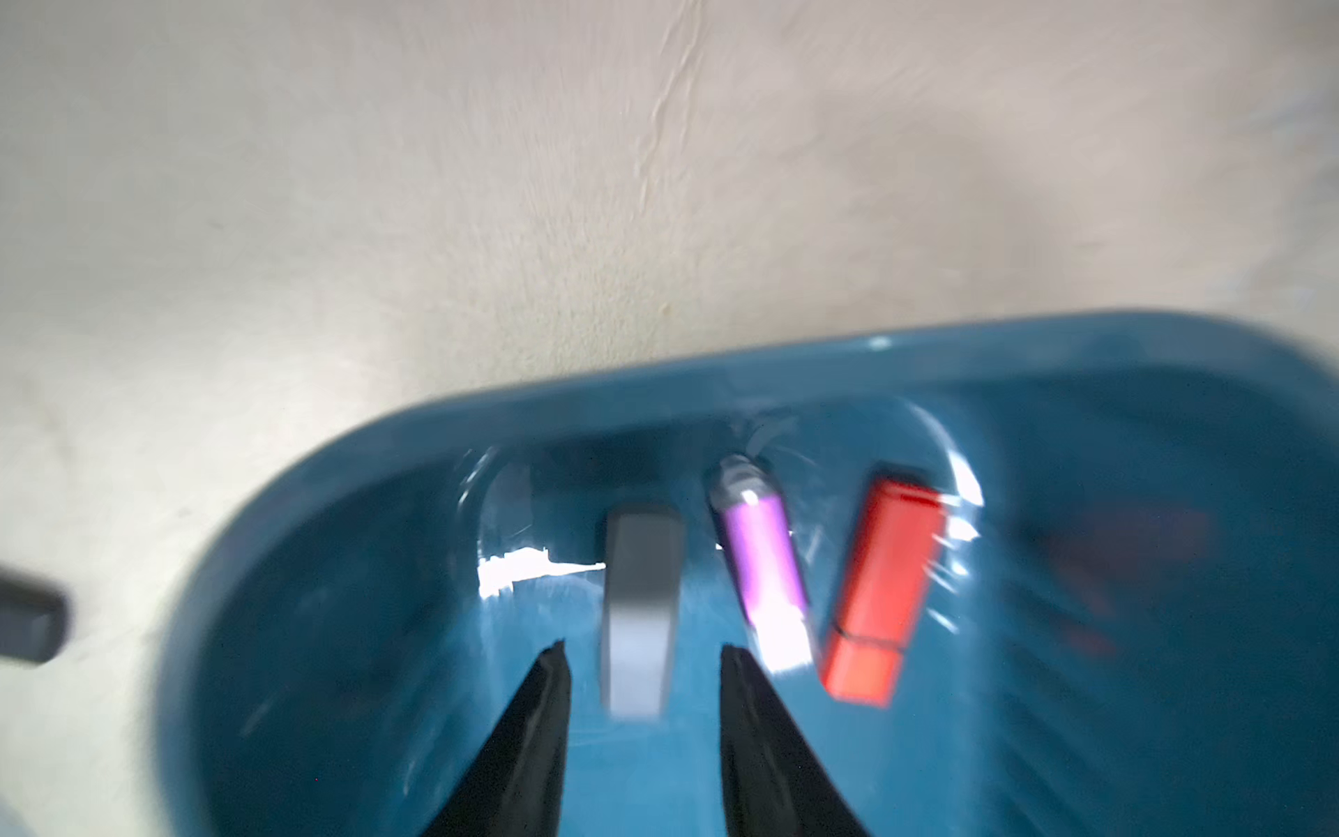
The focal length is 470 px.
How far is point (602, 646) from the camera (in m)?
0.110
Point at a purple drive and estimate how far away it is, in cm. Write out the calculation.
Pixel: (746, 498)
Edges: (733, 454), (794, 668)
Size in the image = √((794 - 733)² + (668 - 454)²) = 223 px
True size ≈ 5.5 cm
Distance from the camera = focal length × true size / size in the image = 470 × 5.5 / 223 = 11.6 cm
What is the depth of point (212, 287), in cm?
9.8
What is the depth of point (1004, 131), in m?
0.094
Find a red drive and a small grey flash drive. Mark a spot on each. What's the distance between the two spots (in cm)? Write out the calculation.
Red drive: pixel (886, 588), depth ≈ 11.3 cm
Small grey flash drive: pixel (644, 538), depth ≈ 10.7 cm
Gap in the image plane ≈ 6.0 cm
Depth gap = 11.3 - 10.7 = 0.6 cm
Distance = √(gap in the image plane² + depth gap²) = √(6.0² + 0.6²) = 6.0 cm
